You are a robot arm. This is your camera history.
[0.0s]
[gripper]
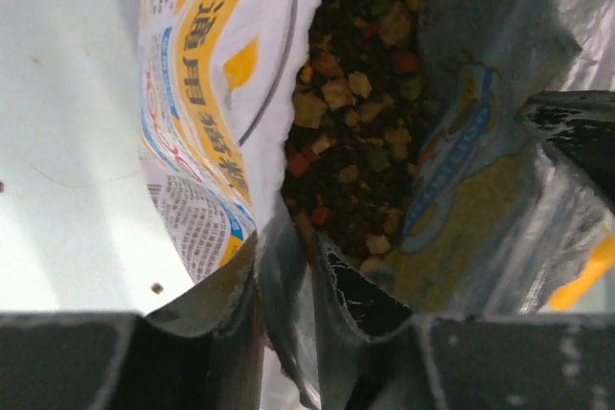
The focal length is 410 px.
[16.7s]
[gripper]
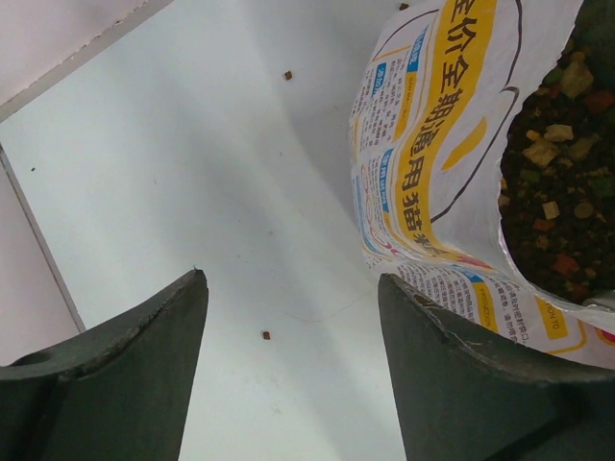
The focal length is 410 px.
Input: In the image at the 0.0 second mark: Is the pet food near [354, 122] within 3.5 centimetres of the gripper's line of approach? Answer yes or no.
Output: no
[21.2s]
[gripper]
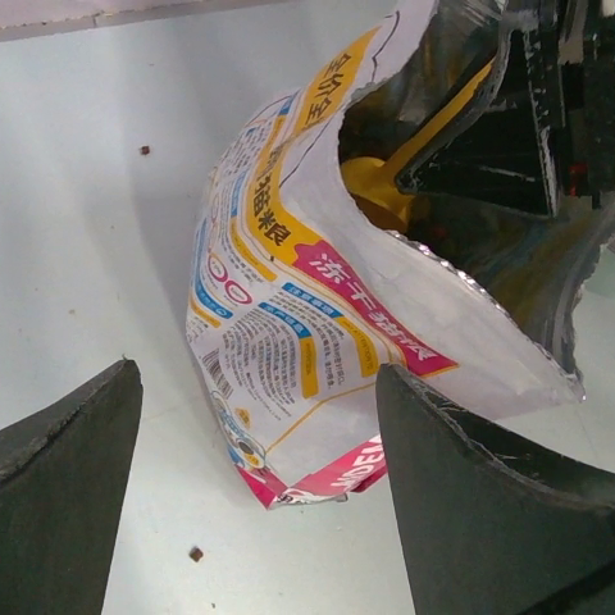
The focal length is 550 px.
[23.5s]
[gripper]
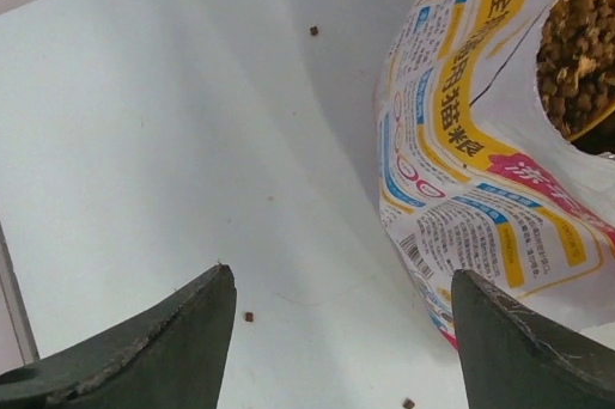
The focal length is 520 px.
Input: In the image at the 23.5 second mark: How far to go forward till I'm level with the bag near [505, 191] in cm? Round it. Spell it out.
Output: nine centimetres
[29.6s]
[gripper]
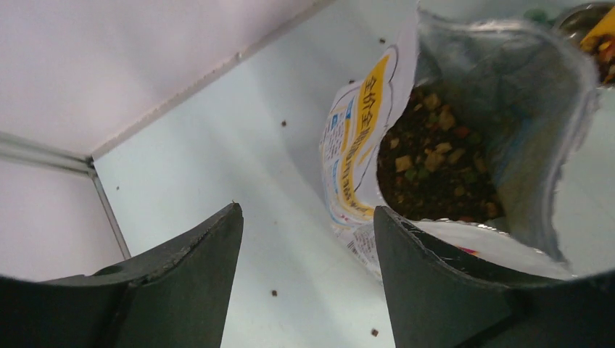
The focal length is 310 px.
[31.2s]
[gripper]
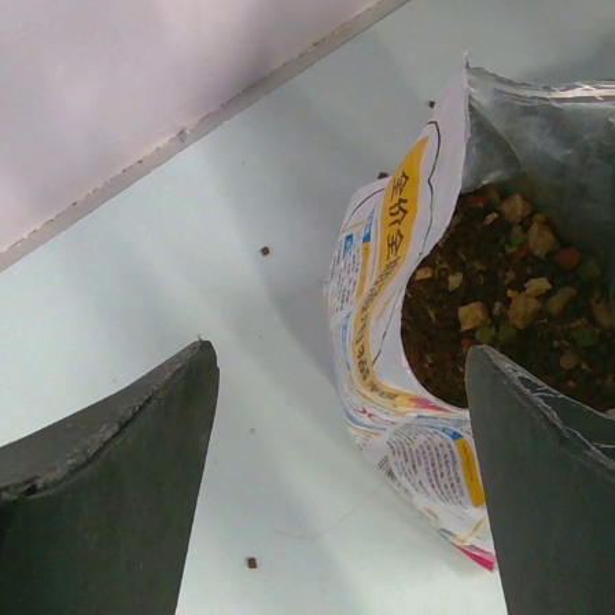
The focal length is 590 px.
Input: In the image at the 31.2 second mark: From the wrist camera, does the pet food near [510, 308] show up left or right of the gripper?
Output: right
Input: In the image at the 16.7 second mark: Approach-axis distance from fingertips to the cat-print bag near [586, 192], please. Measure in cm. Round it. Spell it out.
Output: twelve centimetres
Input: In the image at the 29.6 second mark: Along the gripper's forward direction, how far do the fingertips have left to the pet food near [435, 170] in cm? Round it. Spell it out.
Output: sixteen centimetres
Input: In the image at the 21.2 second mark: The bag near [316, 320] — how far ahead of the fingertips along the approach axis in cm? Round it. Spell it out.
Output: ten centimetres
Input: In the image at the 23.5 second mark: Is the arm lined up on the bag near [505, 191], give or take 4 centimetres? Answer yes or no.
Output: no
